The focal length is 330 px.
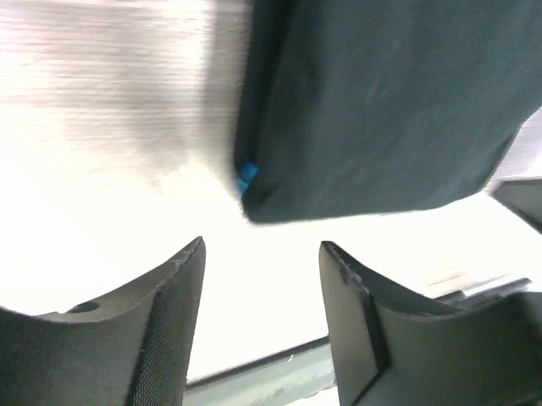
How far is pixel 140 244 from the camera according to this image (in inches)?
6.89

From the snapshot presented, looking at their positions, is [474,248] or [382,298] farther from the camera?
[474,248]

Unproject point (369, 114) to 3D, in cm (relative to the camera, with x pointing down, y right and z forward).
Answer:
(-4.3, 4.6, 15.7)

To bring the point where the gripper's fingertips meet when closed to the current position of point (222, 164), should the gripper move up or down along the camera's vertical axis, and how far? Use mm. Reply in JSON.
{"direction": "up", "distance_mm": 38}

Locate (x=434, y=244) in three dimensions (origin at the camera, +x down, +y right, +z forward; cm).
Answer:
(3.7, 15.1, 30.8)

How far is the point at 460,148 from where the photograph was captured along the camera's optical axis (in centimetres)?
19.6

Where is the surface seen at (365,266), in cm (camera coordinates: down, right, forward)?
(2.1, 3.1, 11.0)

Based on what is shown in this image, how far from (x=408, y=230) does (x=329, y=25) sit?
0.199 meters

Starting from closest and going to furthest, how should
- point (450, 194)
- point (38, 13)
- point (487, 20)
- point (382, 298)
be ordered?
1. point (382, 298)
2. point (38, 13)
3. point (487, 20)
4. point (450, 194)

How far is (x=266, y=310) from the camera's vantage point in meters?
0.261

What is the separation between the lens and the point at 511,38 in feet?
0.531

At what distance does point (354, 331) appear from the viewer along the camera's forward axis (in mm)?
93

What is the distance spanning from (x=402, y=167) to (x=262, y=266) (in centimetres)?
11.0

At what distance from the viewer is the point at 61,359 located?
0.049 m

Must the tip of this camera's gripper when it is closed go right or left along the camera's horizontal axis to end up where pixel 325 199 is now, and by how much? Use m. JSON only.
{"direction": "right", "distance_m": 0.033}

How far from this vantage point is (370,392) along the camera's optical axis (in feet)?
0.264

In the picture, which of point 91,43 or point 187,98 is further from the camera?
point 187,98

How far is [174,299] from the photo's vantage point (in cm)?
9.9

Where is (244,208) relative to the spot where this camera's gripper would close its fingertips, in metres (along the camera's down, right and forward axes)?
(-0.016, -0.012, 0.034)

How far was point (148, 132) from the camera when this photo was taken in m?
0.142

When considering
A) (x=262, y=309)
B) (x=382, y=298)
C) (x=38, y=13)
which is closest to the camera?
(x=382, y=298)

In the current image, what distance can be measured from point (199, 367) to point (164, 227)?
0.509 ft

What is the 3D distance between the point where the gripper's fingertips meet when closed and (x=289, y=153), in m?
0.045

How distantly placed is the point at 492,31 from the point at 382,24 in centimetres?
6.6

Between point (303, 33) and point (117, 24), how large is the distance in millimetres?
67

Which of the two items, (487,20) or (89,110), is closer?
(89,110)

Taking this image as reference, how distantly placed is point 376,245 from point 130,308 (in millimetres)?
227
